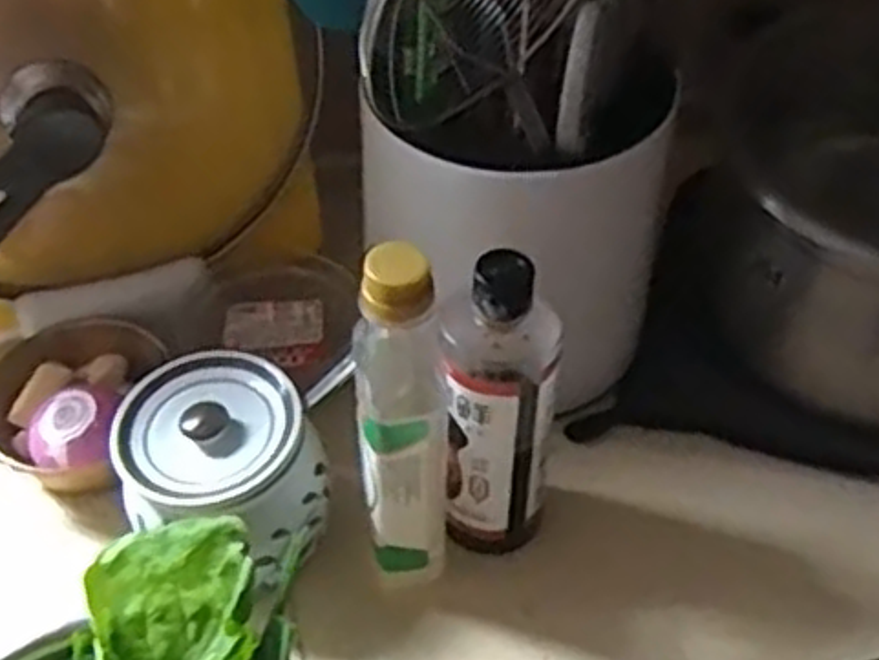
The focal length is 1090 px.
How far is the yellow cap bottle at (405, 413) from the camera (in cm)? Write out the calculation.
Edges: (381, 242), (416, 585)
Real size ≈ 18.4 cm
Size in the image = √((416 − 381)² + (585 − 242)²) = 345 px
Depth = focal length × real size ÷ size in the image = 1090 × 18.4 ÷ 345 = 58.1 cm
